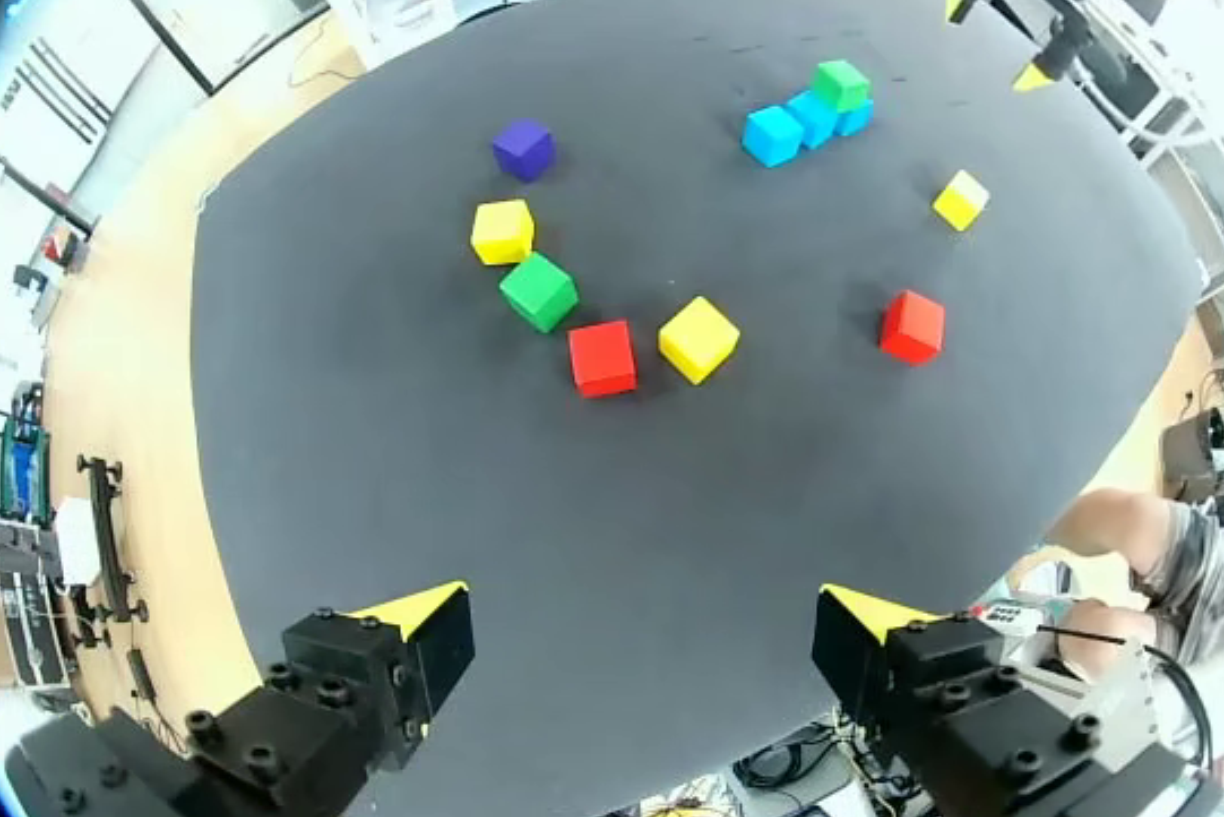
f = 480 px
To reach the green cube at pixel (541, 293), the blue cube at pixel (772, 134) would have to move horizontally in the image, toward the left.
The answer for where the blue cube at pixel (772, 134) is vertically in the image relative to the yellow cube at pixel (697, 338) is up.
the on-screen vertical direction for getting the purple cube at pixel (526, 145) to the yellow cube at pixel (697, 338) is down
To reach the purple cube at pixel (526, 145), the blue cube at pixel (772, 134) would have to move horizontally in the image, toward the left.
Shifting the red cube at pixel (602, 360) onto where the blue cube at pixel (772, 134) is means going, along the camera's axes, 0.108 meters to the right, 0.163 meters up and 0.033 meters forward.
